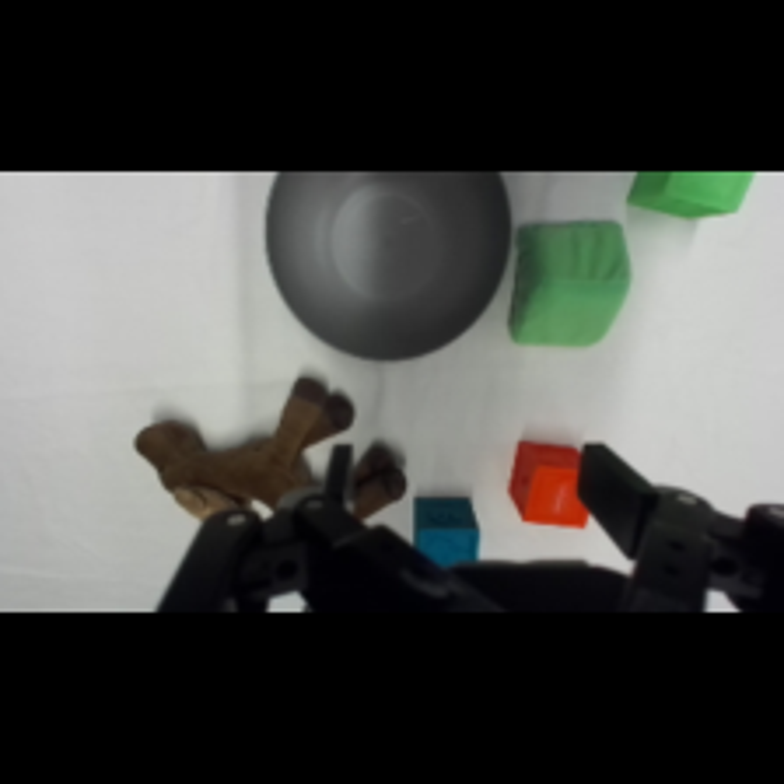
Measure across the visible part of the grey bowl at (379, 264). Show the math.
Real size ≈ 16.9 cm
Opposite edges: (274, 266), (502, 266)
Size in pixels = 502 − 274 = 228 px
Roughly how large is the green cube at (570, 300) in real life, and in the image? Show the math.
Real size ≈ 9.5 cm
Opposite edges: (570, 225), (570, 344)
Size in pixels = 344 − 225 = 119 px
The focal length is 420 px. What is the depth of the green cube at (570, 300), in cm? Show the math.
Distance from the camera = focal length × real size ÷ size in pixels = 420 × 9.5 ÷ 119 = 33.5 cm
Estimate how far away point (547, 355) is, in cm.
38.4
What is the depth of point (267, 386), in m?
0.396
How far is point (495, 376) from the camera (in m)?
0.390
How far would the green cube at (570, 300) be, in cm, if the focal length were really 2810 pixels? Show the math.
Distance from the camera = focal length × real size ÷ size in pixels = 2810 × 9.5 ÷ 119 = 224.3 cm
